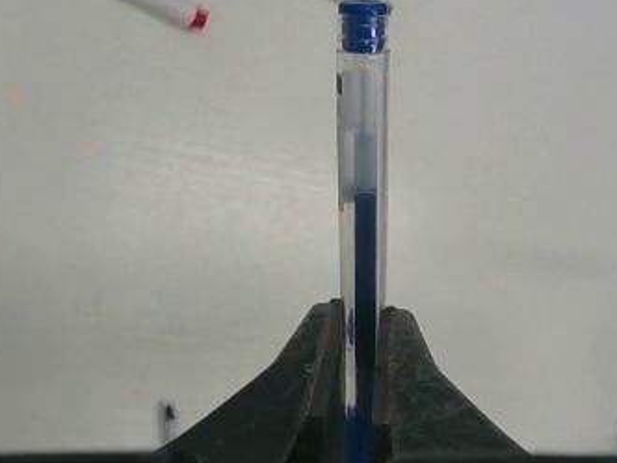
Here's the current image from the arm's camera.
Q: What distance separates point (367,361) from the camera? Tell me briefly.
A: From the lens, point (367,361) is about 136 mm away.
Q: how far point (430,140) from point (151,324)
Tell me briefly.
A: Between point (430,140) and point (151,324), the distance is 148 mm.
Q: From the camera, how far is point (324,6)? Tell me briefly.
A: The camera sees point (324,6) at a depth of 306 mm.
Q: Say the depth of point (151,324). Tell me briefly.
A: The scene depth at point (151,324) is 275 mm.
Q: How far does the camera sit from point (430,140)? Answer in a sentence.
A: Relative to the camera, point (430,140) sits at a depth of 332 mm.
